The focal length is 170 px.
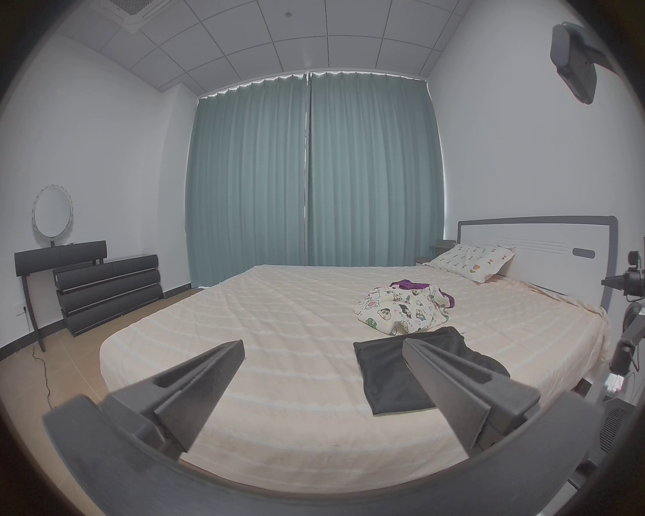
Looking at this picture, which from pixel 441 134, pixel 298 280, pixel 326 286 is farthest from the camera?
pixel 441 134

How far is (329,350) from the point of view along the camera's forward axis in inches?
16.39

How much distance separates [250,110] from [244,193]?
116.1cm

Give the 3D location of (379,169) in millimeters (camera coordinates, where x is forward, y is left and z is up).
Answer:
(1760, -644, 985)

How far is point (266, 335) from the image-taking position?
47.3 cm

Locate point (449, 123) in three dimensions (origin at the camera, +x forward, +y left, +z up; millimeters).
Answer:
(1361, -1432, 1515)

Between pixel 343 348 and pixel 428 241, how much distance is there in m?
1.923

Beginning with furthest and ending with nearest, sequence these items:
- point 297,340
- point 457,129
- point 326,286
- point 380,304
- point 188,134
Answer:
1. point 188,134
2. point 457,129
3. point 326,286
4. point 380,304
5. point 297,340

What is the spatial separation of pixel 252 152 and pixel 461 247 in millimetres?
2460

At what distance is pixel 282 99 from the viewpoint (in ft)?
5.528

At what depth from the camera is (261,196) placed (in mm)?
1859

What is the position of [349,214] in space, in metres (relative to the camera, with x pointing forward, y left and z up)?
(1.847, -0.295, 0.478)

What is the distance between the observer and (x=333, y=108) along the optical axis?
5.547ft

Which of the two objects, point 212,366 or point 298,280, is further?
point 298,280

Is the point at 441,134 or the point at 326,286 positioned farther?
the point at 441,134

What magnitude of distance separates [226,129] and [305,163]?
1223mm

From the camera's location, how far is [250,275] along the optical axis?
118.5cm

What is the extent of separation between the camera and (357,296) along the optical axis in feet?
2.628

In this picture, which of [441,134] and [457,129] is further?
[441,134]

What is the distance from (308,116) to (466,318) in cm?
236.3

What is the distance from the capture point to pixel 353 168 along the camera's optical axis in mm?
1777

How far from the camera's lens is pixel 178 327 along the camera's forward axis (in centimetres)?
44.6

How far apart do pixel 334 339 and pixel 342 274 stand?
2.627 feet
